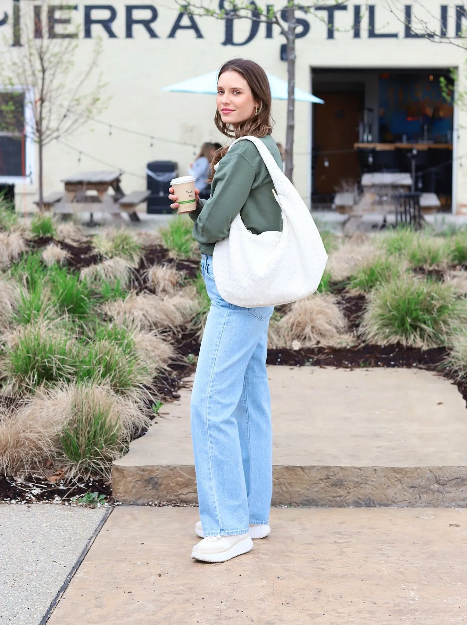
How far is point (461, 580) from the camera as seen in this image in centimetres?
285

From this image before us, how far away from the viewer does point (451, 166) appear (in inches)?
666

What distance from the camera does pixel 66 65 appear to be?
14.0 m

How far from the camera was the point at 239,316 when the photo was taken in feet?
9.55

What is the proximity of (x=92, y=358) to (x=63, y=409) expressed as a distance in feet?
2.01

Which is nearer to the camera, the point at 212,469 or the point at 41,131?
the point at 212,469

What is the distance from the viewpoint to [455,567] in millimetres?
2961

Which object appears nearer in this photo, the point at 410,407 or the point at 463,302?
the point at 410,407

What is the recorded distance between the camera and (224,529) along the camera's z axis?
300 cm

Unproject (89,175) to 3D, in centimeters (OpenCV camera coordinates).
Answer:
(-229, -218, 1323)

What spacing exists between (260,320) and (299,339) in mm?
3221

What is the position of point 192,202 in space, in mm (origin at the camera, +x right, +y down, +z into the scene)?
(-143, -381, 2879)

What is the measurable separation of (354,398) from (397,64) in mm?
10927

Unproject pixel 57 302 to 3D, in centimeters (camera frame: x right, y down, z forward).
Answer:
(-124, -7, 586)

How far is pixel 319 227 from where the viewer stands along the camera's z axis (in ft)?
30.8

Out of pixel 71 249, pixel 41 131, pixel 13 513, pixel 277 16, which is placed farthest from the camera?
pixel 277 16

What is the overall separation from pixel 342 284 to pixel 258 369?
166 inches

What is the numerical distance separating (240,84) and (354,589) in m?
1.76

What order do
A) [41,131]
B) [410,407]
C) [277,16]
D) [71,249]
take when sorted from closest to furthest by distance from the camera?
[410,407], [71,249], [41,131], [277,16]

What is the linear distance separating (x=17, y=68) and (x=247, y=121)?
1210 cm

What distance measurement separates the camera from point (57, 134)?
1456 centimetres

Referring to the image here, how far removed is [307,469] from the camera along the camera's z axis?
3.58 metres

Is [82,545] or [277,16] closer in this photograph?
[82,545]
